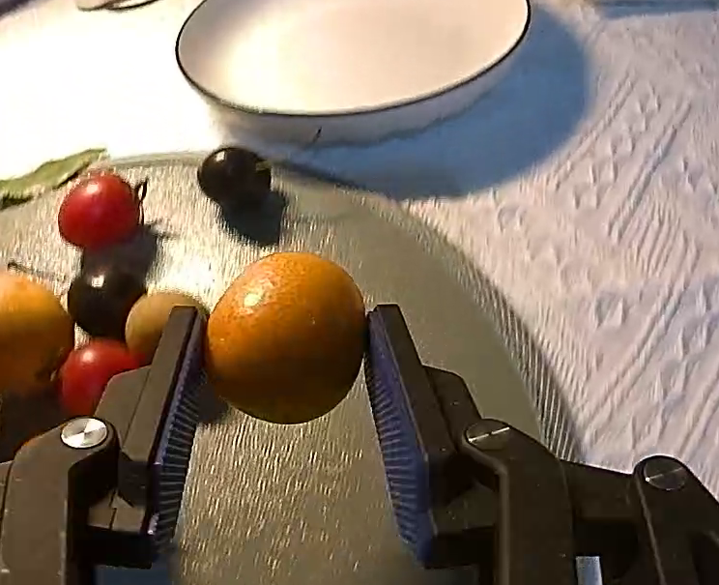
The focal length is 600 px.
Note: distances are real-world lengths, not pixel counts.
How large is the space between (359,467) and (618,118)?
18.5cm

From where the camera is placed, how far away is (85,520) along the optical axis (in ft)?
0.23

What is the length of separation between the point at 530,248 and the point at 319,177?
0.09 m

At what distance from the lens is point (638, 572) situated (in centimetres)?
6.6

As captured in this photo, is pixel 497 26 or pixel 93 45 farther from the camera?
pixel 93 45

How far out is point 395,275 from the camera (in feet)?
0.67

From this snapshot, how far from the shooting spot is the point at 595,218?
0.694 feet

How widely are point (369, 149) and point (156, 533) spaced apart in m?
0.20

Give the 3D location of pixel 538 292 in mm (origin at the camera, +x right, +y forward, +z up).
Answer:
(61, 197, -2)

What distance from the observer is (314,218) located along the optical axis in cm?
22.5

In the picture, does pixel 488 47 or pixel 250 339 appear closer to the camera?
pixel 250 339

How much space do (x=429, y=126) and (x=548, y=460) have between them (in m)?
0.20

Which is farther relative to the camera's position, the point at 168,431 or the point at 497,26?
the point at 497,26

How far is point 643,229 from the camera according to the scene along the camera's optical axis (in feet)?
0.67

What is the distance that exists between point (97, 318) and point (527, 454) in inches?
5.92

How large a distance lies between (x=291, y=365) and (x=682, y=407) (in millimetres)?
127

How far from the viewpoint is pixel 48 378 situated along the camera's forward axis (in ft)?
0.56

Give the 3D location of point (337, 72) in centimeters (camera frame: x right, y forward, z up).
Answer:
(-1.0, 27.8, 10.7)

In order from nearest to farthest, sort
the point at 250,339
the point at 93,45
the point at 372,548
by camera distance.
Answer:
1. the point at 250,339
2. the point at 372,548
3. the point at 93,45

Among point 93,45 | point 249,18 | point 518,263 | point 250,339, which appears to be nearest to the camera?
point 250,339

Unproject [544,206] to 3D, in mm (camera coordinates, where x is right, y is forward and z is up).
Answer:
(71, 219, 30)

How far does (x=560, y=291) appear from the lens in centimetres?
19.6

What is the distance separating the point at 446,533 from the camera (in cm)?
7.6
